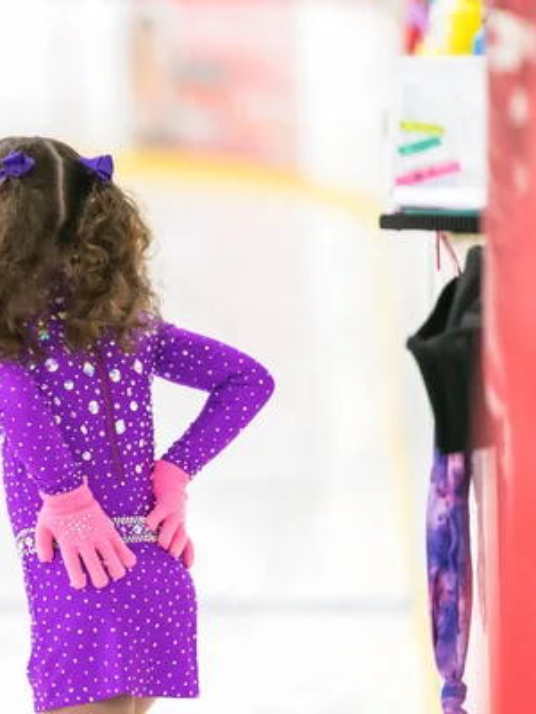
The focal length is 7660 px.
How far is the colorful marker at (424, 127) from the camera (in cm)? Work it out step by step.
Edges: (398, 125), (444, 130)
Physical size across the line of sight ≈ 5.4 cm
Size in the image = sqrt((444 - 398)^2 + (130 - 125)^2) = 46 px
Depth = focal length * physical size / size in the image = 7660 * 5.4 / 46 = 899.2 cm
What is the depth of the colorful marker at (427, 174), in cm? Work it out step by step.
Edges: (394, 183), (460, 164)
Physical size across the line of sight ≈ 8.0 cm
Size in the image = sqrt((460 - 394)^2 + (183 - 164)^2) = 69 px
Depth = focal length * physical size / size in the image = 7660 * 8.0 / 69 = 888.1 cm
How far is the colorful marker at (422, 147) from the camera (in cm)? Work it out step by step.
Edges: (398, 152), (440, 139)
Physical size across the line of sight ≈ 5.2 cm
Size in the image = sqrt((440 - 398)^2 + (152 - 139)^2) = 44 px
Depth = focal length * physical size / size in the image = 7660 * 5.2 / 44 = 905.3 cm
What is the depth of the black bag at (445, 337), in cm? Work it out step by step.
Edges: (468, 249), (467, 451)
Physical size across the line of sight ≈ 22.0 cm
Size in the image = sqrt((468 - 467)^2 + (451 - 249)^2) = 202 px
Depth = focal length * physical size / size in the image = 7660 * 22.0 / 202 = 834.3 cm
